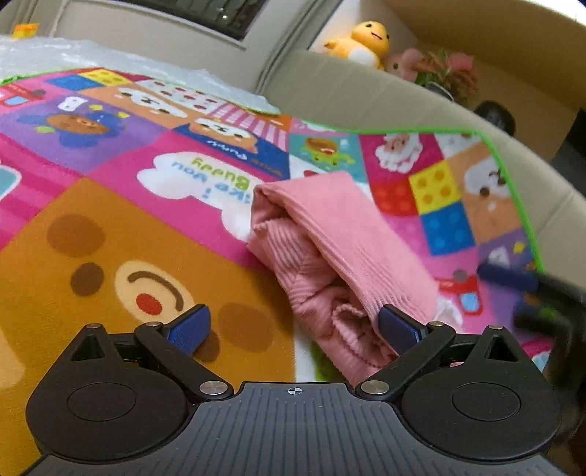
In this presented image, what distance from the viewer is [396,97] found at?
0.62m

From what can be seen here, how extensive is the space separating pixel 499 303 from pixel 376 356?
14.80 inches

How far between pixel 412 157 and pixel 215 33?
178.3 centimetres

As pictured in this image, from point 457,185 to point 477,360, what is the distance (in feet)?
1.65

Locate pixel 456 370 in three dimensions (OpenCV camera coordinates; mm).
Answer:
(45, 35, 60)

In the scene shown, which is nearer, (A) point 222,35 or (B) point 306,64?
(B) point 306,64

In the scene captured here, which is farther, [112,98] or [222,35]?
[222,35]

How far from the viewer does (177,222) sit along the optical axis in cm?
19.3

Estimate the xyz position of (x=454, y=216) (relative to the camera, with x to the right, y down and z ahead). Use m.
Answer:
(0.307, -0.049, 0.457)

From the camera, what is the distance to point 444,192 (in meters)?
0.48

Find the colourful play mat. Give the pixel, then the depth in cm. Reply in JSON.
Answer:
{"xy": [110, 227], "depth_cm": 14.8}

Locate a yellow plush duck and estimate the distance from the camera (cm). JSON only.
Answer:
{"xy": [363, 44], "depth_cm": 101.1}

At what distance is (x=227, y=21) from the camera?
1.51 meters

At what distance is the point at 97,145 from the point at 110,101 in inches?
6.57

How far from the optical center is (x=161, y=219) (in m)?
0.18

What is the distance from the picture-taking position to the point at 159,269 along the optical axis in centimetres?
15.0

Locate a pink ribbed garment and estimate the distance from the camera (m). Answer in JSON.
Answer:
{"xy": [337, 253], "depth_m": 0.149}

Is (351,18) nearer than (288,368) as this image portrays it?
No

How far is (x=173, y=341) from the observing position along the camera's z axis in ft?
0.31

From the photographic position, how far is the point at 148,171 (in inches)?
8.71
